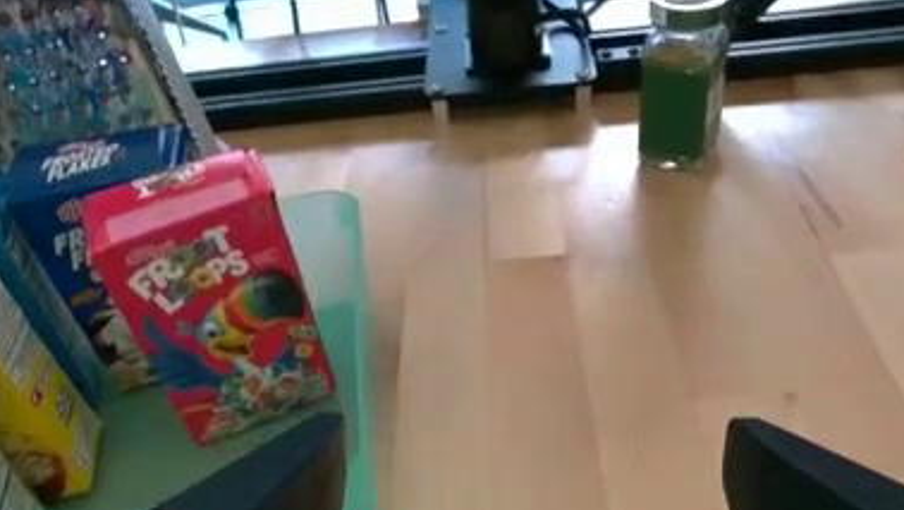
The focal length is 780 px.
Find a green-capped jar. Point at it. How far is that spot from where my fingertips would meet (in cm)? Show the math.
Where the fingertips would meet: pixel (533, 449), depth ≈ 11.0 cm
Green-capped jar: pixel (689, 32), depth ≈ 44.9 cm
Forward = object depth − fingertip depth = 44.9 − 11.0 = 33.9 cm
Right of the fingertips ≈ 12.3 cm
Down from the fingertips ≈ -18.3 cm
Distance = √(forward² + right² + down²) = √(33.9² + 12.3² + (-18.3)²) = 40.4 cm
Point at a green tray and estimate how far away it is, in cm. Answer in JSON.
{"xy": [154, 463], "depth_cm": 36.8}
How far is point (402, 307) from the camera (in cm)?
43.5
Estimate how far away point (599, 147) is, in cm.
53.5
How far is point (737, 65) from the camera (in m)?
0.581
